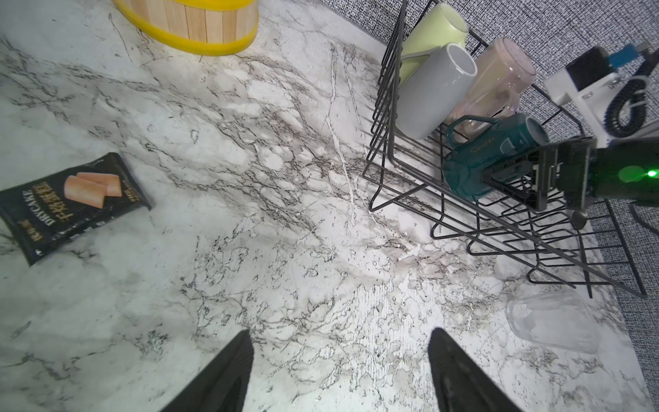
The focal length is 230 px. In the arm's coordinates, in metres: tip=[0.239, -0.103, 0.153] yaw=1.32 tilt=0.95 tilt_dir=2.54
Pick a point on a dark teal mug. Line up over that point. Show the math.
Dark teal mug: pixel (516, 133)
Going straight down, the gripper lands at: (269, 326)
Error right in the image ≈ 0.255 m
Error up in the image ≈ 0.204 m
Image right, in the arm's axes = (cos(yaw), sin(yaw)) = (cos(1.32), sin(1.32)) = (0.248, 0.969)
Image up, in the arm's axes = (-sin(yaw), cos(yaw)) = (-0.969, 0.248)
Move = error right * image right + error up * image up = 0.255 * (0.248, 0.969) + 0.204 * (-0.969, 0.248) = (-0.134, 0.298) m
New position = tip + move = (0.239, -0.103) + (-0.134, 0.298) = (0.105, 0.195) m
Length of the move = sqrt((-0.134)^2 + 0.298^2) = 0.327 m
Lined up before moving (within 0.02 m)? 0.327 >= 0.02, so no
